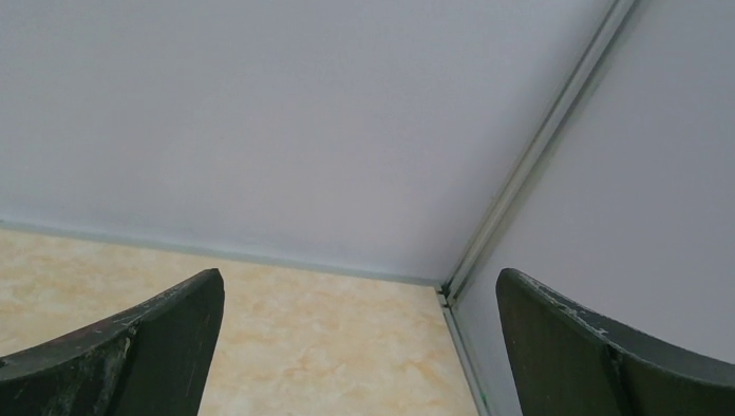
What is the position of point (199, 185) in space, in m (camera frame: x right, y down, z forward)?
(-0.224, -0.030, 0.610)

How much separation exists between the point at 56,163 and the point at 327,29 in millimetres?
372

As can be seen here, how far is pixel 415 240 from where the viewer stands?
72.5cm

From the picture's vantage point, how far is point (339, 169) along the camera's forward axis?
2.066ft

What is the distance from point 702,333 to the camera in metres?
0.39

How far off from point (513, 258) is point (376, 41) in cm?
35.6

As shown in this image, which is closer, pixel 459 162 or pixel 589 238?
pixel 589 238

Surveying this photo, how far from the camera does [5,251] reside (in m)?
0.54

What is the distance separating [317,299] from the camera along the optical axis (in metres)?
0.64

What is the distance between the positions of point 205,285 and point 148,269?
1.701ft

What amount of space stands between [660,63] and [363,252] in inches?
18.08

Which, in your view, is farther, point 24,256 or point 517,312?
point 24,256

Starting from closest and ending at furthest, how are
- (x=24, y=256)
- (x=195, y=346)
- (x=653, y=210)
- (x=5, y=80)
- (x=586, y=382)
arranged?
(x=586, y=382) < (x=195, y=346) < (x=653, y=210) < (x=5, y=80) < (x=24, y=256)

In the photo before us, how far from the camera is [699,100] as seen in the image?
43.1 cm

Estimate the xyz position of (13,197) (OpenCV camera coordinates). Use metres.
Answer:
(-0.451, -0.013, 0.579)

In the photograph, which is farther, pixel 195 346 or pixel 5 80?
pixel 5 80

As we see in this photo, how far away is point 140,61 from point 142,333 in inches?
19.73

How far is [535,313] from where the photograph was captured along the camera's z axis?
114 mm

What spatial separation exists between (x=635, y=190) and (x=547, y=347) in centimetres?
45.0

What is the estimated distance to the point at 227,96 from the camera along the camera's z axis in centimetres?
54.8

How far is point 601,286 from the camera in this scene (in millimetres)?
501

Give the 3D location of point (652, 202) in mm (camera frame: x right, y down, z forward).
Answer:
(290, -6, 460)

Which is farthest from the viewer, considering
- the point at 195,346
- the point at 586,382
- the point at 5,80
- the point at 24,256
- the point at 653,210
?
the point at 24,256
